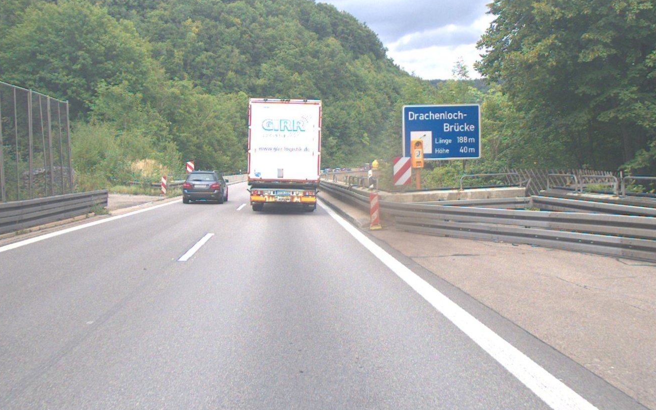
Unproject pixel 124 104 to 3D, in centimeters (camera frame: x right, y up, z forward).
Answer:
(-1911, 897, 7465)

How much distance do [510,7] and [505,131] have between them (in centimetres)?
1324

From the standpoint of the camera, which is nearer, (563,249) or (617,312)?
(617,312)

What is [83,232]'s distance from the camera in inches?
740

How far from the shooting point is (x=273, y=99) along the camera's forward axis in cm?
2735

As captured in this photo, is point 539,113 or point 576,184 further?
point 539,113

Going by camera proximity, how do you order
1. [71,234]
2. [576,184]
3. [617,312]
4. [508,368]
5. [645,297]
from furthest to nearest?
[576,184], [71,234], [645,297], [617,312], [508,368]

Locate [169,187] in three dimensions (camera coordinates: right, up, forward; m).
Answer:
(-9.23, 1.01, 46.82)

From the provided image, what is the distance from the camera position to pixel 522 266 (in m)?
13.0

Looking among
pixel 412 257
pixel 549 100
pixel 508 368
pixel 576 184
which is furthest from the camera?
pixel 549 100

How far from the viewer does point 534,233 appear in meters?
16.5

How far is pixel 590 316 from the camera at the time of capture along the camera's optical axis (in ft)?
28.3

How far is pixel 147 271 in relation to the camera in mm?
11976

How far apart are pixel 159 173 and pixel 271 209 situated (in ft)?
69.3

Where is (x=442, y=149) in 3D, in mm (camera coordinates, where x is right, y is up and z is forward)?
(4364, 2028, 30960)

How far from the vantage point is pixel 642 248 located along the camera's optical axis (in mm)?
13622

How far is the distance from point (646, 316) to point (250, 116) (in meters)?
20.2

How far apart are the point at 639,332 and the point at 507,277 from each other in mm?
4101

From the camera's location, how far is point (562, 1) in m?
21.1

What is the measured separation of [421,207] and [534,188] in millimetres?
6351

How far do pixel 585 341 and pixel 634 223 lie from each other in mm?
7050

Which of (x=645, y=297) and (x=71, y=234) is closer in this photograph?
(x=645, y=297)

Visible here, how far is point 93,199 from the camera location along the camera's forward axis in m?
27.4
